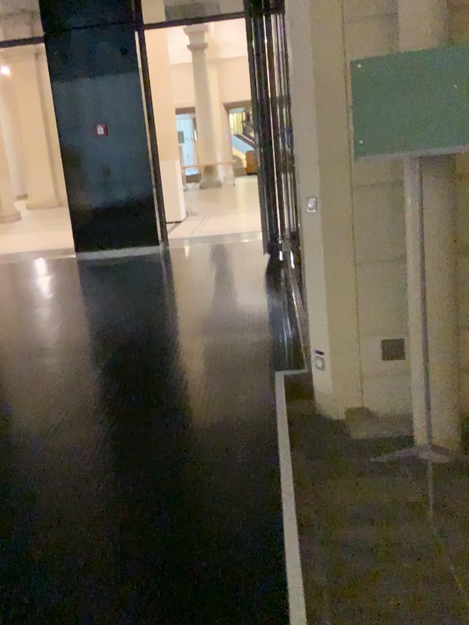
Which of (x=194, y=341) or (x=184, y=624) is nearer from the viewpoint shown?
(x=184, y=624)

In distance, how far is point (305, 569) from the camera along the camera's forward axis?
2550mm

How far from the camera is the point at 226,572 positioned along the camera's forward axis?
2.48m

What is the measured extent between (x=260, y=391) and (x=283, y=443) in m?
0.91

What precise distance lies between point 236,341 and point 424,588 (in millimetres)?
2541

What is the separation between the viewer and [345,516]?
2906mm

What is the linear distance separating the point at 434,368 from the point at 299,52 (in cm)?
172

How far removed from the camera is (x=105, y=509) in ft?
9.65

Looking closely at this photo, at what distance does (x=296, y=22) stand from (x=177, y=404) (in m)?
2.10

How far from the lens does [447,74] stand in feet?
9.07

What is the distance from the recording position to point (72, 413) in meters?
3.92

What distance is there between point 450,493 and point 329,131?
183 cm

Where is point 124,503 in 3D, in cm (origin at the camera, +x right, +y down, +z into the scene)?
(-47, 82, 298)

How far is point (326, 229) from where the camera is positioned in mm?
3721

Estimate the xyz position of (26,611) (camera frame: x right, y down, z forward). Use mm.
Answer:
(-705, 1013, 2348)

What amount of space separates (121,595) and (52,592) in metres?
0.25

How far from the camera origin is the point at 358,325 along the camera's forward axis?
3.80 metres

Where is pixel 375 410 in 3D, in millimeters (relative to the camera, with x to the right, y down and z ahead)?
(771, 540, 3884)

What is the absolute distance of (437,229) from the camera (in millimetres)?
3170
